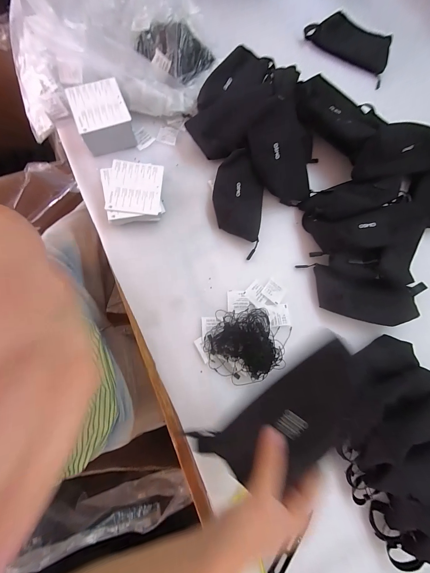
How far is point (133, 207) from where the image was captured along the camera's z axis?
0.429 metres

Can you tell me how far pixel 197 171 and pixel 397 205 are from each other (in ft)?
1.274

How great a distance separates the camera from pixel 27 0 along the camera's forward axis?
1.404 ft

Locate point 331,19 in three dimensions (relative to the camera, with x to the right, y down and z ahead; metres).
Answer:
(0.278, -0.641, 0.581)

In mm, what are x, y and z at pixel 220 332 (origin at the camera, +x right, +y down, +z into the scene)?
(9, 77, 424)

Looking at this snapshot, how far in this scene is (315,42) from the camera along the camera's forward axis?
597mm

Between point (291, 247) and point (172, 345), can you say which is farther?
point (291, 247)

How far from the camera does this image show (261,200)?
47.9cm

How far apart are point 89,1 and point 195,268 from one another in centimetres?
58.1

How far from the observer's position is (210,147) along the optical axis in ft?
1.579

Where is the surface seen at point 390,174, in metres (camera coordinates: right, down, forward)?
(0.326, -0.209, 0.464)

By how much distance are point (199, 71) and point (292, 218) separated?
1.194ft

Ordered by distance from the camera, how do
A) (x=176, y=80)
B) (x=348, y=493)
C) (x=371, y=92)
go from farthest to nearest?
1. (x=371, y=92)
2. (x=176, y=80)
3. (x=348, y=493)

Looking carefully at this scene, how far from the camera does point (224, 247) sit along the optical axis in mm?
466

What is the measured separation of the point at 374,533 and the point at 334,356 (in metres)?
0.260

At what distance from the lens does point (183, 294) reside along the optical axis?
445mm

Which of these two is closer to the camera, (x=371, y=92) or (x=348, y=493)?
(x=348, y=493)

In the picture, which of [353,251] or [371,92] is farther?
[371,92]

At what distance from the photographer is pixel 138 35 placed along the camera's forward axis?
18.98 inches

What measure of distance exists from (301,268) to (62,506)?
2.154ft

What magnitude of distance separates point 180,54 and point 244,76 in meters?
0.131

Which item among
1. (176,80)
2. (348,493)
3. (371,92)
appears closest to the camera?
(348,493)

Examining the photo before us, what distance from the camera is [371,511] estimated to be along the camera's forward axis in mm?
410
